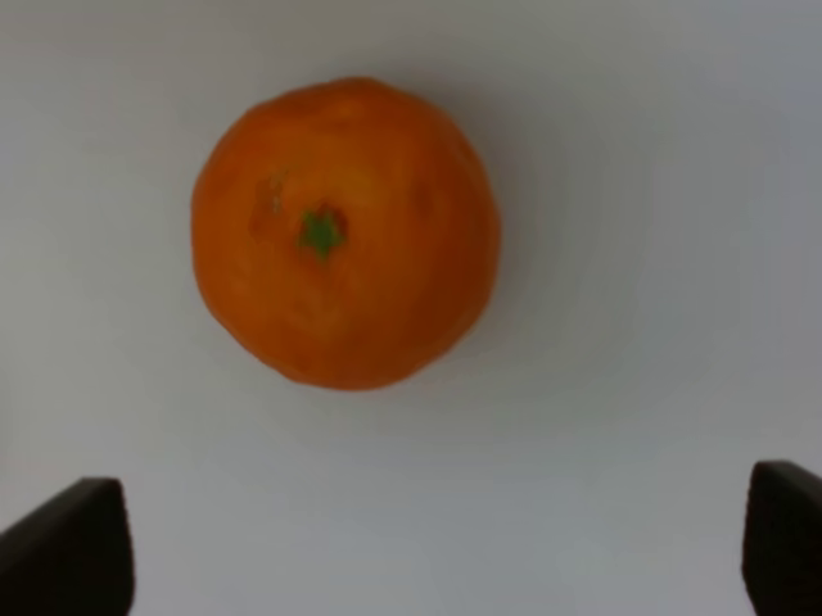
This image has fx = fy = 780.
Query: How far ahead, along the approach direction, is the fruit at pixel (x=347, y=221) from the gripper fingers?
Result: Approximately 69mm
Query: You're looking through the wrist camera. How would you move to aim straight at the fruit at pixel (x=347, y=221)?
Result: Left by 15mm, up by 25mm
